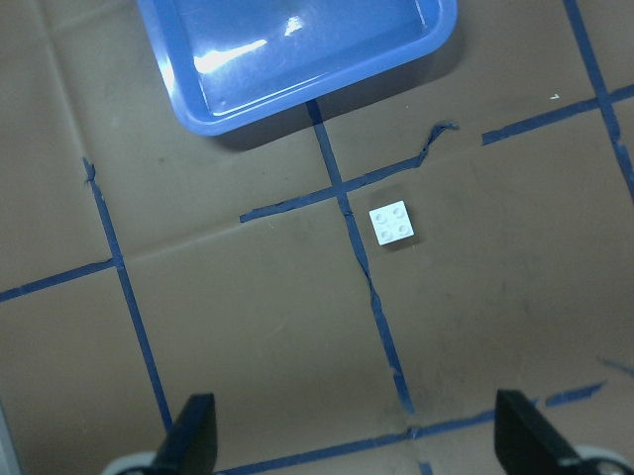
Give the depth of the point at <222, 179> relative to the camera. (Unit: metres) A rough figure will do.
0.45

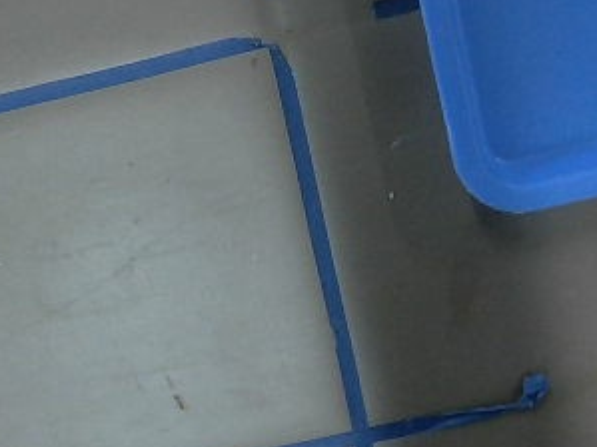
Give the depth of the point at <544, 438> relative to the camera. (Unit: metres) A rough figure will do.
0.56

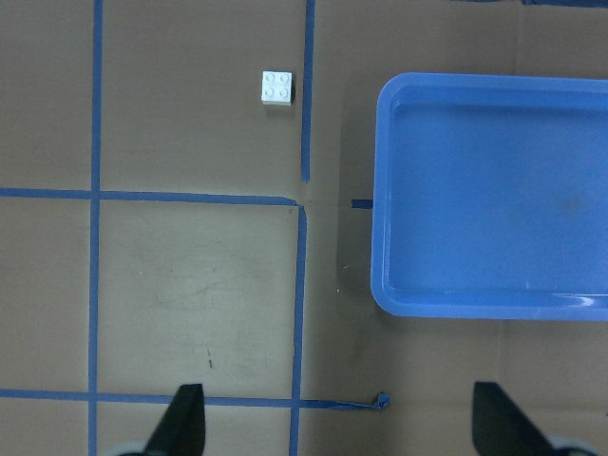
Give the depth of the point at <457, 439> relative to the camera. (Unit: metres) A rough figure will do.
0.53

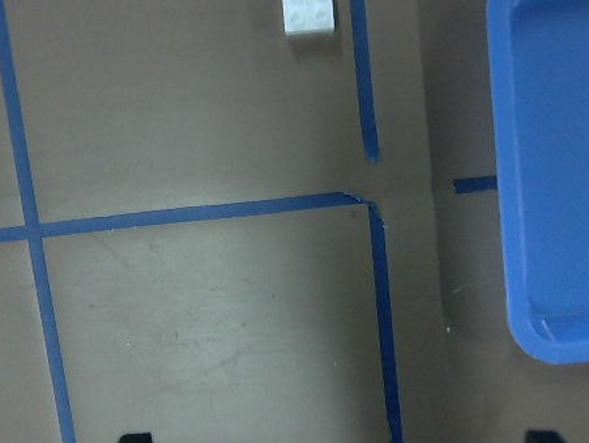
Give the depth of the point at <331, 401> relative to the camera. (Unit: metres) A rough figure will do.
0.45

